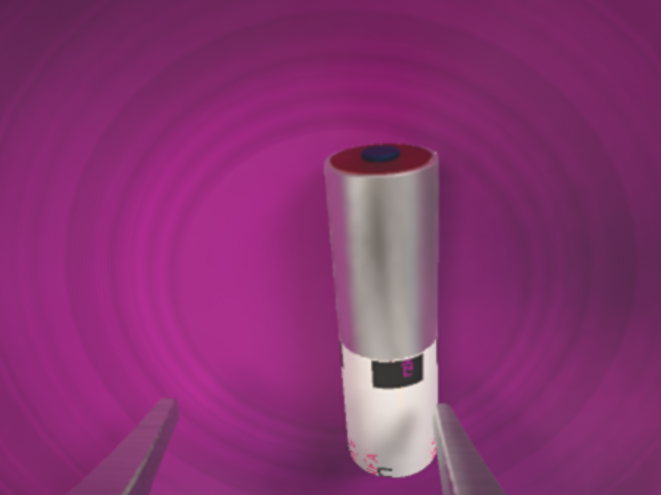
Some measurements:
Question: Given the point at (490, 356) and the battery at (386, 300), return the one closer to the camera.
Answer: Closer: the battery at (386, 300)

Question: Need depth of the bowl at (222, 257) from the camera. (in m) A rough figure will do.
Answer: Looks like 0.13m.

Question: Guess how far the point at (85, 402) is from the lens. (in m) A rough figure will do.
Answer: I'd say 0.13m.

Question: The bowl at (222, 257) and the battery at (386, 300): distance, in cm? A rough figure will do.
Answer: Best guess: 4cm.

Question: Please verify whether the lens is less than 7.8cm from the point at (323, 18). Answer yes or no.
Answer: no

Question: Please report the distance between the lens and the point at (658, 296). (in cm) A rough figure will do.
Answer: That's 12cm.

